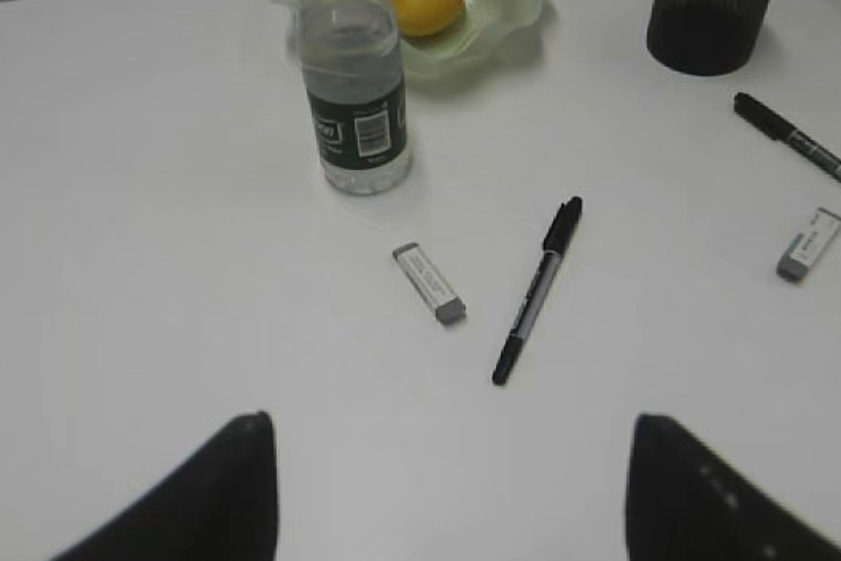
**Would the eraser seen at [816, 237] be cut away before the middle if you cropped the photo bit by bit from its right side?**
yes

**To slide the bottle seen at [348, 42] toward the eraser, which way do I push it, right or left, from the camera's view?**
right

